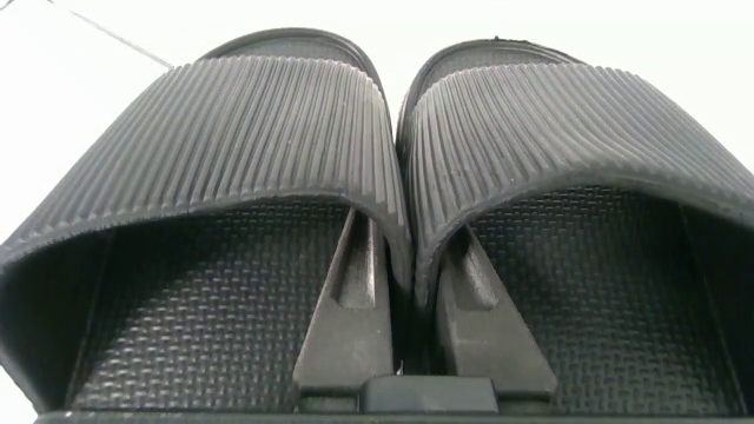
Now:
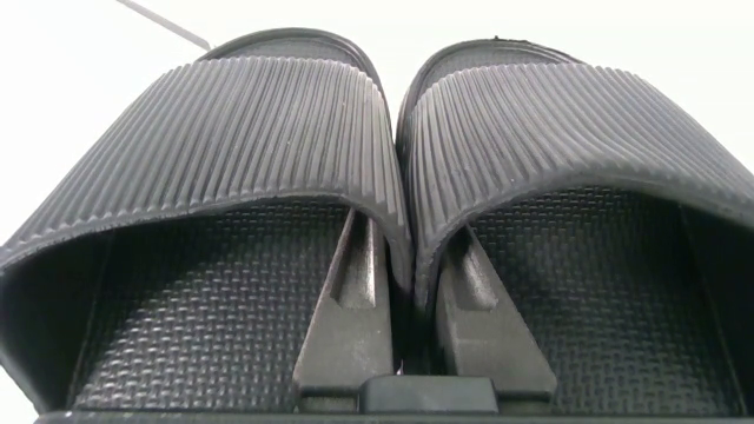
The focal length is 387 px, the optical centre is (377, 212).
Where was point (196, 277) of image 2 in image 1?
moved
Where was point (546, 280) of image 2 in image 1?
moved
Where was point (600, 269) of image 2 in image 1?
moved
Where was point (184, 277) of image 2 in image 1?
moved
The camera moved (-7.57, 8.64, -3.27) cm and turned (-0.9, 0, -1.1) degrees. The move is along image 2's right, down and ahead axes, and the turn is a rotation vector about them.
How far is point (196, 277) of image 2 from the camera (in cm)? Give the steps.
Match in image 1: it moved, so can't triangulate
Estimated depth ≈ 11.4 cm
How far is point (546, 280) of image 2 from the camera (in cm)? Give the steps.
Match in image 1: it moved, so can't triangulate
Estimated depth ≈ 11.3 cm
